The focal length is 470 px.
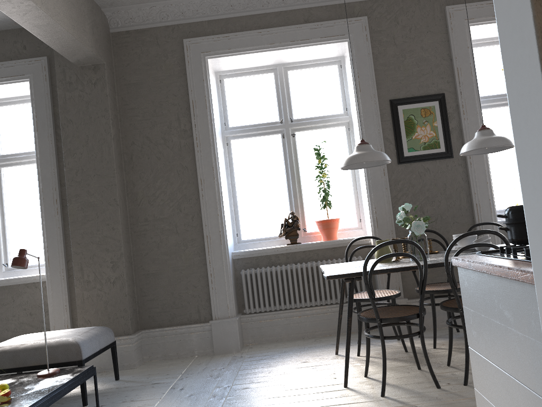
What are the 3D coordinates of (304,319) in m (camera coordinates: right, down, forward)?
(0.12, 1.11, 4.52)

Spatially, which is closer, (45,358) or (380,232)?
(45,358)

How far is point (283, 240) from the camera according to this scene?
4742 mm

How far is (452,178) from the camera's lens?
4371 millimetres

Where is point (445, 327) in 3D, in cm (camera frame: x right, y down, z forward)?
(140, 113, 426)

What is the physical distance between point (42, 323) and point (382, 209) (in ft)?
11.4

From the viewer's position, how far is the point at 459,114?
4.40 metres

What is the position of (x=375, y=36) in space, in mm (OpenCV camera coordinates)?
(803, -1585, 4464)

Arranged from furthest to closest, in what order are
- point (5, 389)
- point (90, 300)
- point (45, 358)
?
point (90, 300) > point (45, 358) > point (5, 389)

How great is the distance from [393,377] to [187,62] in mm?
3287

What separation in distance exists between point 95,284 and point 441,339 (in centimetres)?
304

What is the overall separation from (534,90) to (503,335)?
2.74 feet

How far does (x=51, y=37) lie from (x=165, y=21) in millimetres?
1150

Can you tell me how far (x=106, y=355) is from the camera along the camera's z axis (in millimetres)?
4143

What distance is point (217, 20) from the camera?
451 centimetres

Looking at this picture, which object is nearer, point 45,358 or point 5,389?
point 5,389

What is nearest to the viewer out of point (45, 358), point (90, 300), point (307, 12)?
point (45, 358)

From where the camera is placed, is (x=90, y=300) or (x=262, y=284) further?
(x=262, y=284)

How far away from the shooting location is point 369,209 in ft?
14.3

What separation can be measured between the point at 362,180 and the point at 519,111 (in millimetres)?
3412

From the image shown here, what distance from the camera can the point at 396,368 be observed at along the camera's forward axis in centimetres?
330

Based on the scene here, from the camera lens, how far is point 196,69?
446cm

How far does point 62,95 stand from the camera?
14.1 feet
